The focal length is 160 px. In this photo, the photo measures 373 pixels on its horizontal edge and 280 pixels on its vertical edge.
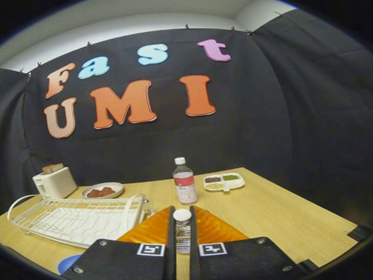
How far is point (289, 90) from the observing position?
72.3 cm

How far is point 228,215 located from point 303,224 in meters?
0.216

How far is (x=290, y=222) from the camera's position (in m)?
0.296

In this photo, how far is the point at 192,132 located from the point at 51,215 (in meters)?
0.752

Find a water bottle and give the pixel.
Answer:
(185, 181)

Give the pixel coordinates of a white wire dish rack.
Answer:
(79,217)

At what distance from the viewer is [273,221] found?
321 mm

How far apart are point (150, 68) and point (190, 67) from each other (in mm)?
213

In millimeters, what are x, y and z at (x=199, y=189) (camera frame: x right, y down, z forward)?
(51, 218, 606)

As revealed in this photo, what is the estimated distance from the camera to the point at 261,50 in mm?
754

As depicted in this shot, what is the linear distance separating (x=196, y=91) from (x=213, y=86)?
0.105 metres

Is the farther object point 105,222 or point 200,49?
point 200,49

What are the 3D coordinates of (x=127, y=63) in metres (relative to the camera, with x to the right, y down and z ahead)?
(-0.311, -0.485, 0.750)

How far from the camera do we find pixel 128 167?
77.0 cm

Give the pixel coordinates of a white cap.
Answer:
(182, 215)

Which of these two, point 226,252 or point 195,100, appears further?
point 195,100

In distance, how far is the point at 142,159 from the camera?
2.540ft

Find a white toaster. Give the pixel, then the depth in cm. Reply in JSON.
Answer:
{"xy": [55, 182], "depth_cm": 49.9}

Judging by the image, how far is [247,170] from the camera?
0.736 metres

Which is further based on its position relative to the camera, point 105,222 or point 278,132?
point 278,132

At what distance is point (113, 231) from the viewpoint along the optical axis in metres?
0.326
